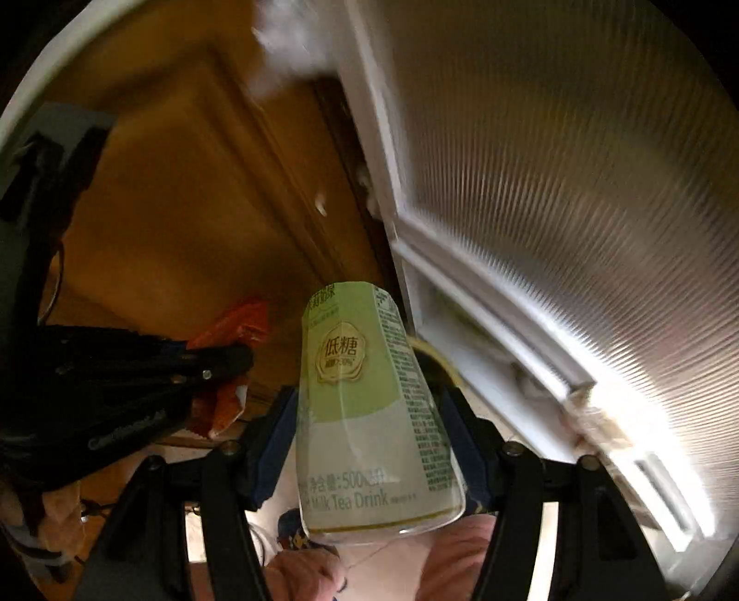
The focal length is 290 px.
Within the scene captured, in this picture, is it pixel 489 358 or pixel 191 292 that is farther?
pixel 489 358

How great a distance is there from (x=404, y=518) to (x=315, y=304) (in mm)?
100

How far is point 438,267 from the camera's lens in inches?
10.76

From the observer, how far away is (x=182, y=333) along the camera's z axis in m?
0.262

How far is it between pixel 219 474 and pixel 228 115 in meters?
0.226

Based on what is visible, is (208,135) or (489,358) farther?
(489,358)

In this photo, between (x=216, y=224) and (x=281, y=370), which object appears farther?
(x=281, y=370)

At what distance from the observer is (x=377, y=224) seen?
1.192ft

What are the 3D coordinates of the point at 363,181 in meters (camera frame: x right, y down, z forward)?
(-0.009, -0.153, 0.289)

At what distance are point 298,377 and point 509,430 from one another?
455 mm

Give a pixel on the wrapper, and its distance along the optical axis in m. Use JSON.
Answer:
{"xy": [231, 333], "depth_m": 0.152}

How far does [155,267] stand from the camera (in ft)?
0.635

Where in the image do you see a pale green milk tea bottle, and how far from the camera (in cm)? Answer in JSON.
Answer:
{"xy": [356, 370], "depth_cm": 10.6}

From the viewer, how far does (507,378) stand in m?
0.480

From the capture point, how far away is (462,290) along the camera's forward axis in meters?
0.263

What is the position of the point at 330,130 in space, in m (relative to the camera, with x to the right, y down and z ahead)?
(-0.038, -0.175, 0.220)

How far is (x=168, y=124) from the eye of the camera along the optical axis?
12.3 cm

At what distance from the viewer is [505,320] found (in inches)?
9.32
